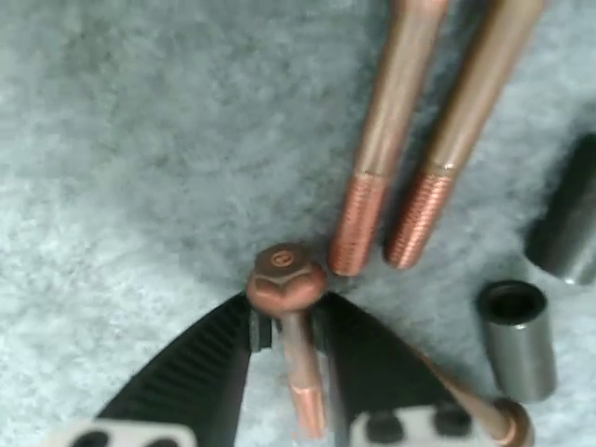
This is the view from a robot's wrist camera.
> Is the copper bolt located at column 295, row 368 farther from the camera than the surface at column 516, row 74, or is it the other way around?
The copper bolt located at column 295, row 368, by depth.
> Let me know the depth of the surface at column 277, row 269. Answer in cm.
I'd estimate 10 cm.
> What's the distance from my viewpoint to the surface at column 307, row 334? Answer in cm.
Somewhere near 11 cm.
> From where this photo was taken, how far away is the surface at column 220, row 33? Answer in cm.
Its depth is about 9 cm.
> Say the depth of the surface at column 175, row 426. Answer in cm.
Roughly 8 cm from the viewpoint.
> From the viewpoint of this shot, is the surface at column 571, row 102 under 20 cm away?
yes
